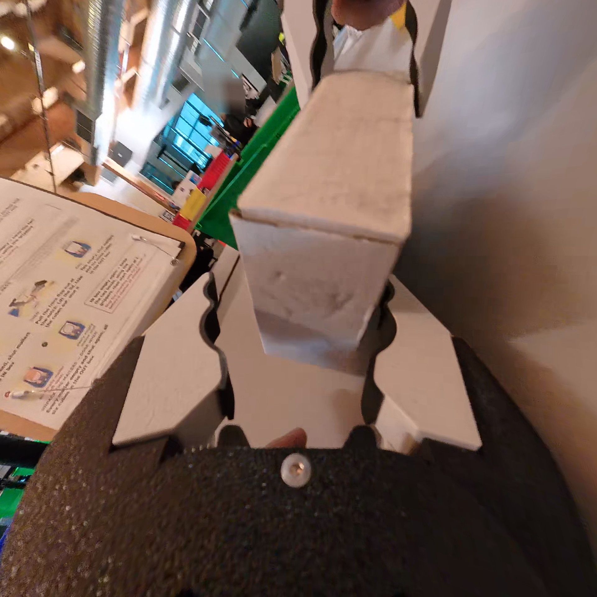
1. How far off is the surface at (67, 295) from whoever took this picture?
35.3cm
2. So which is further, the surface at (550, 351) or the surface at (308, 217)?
the surface at (550, 351)
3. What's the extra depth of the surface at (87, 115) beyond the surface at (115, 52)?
54.0cm
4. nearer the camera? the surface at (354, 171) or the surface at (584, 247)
the surface at (354, 171)
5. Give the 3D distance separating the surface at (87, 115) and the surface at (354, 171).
598.3cm
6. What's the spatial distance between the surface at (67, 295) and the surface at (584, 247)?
51.3cm
